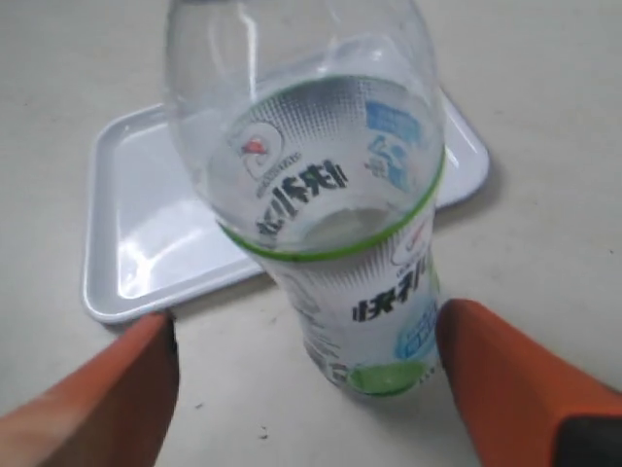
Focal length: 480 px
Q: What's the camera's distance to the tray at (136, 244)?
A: about 337 millimetres
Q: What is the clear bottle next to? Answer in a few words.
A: A shallow white tray
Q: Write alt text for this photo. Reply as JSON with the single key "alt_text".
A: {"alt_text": "A clear plastic bottle with a white and green label between two blurry gripper fingers, with a white tray behind it on a pale surface."}
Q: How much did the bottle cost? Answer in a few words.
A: Can't tell from the photo
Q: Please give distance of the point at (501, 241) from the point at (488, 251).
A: about 10 millimetres
